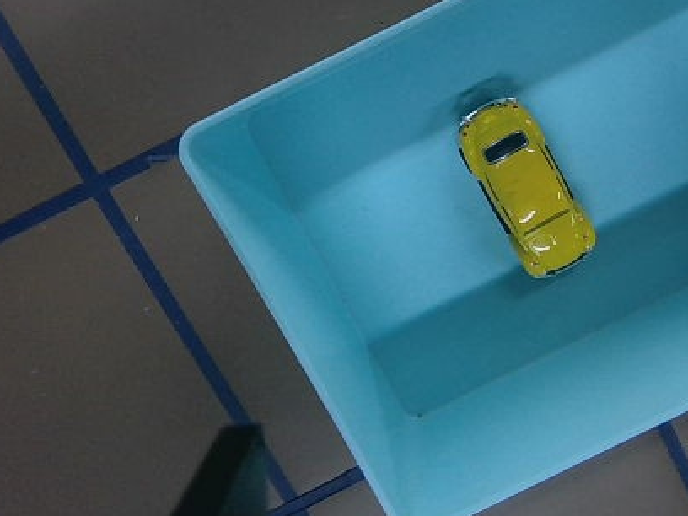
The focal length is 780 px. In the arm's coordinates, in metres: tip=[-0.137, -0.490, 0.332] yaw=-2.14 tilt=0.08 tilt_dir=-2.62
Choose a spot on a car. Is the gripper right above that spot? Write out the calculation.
Car: at (506, 154)
Spot straight below the gripper: (426, 182)
Error right in the image ≈ 0.044 m
Error up in the image ≈ 0.022 m
Image right, in the arm's axes = (cos(yaw), sin(yaw)) = (cos(-2.14), sin(-2.14)) = (-0.539, -0.842)
Image up, in the arm's axes = (-sin(yaw), cos(yaw)) = (0.842, -0.539)
Move = error right · image right + error up · image up = 0.044 · (-0.539, -0.842) + 0.022 · (0.842, -0.539) = (-0.005, -0.049) m
Target = tip + move = (-0.137, -0.490) + (-0.005, -0.049) = (-0.142, -0.539) m
Length of the move = √((-0.005)² + (-0.049)²) = 0.049 m
Lined up (within 0.02 m)? 0.049 ≥ 0.02, so no
